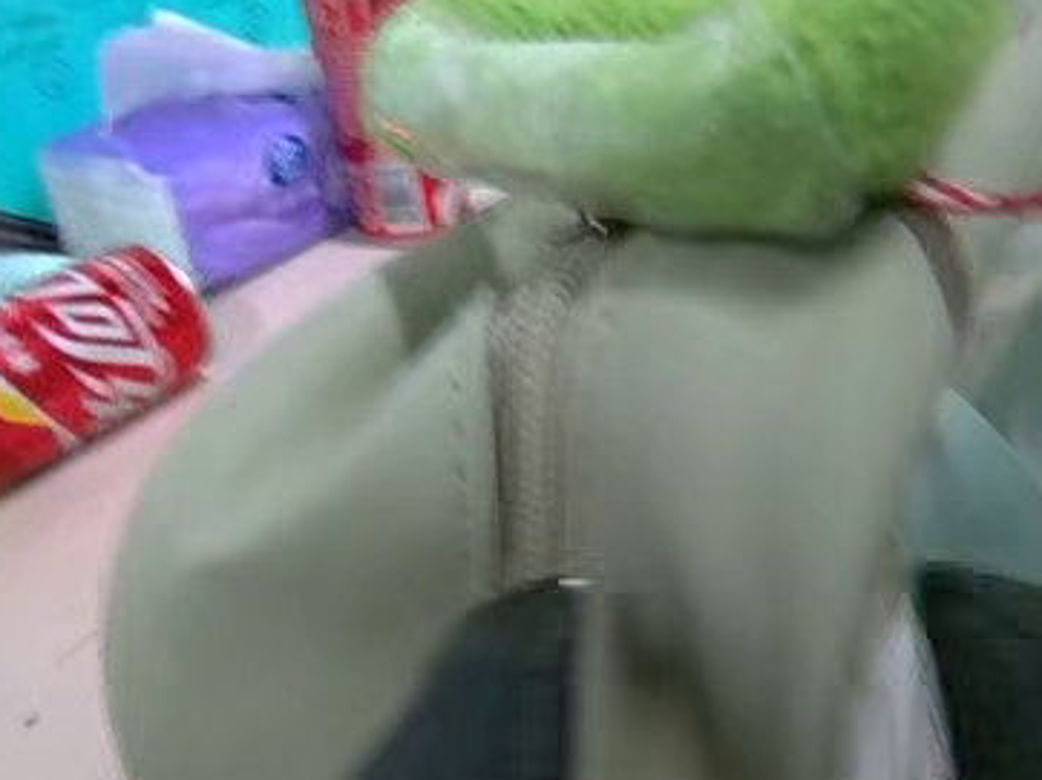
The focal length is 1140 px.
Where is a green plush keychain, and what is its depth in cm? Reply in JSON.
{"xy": [769, 99], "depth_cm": 10.1}
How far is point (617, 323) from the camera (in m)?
0.11
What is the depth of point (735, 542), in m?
0.10
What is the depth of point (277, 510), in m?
0.12
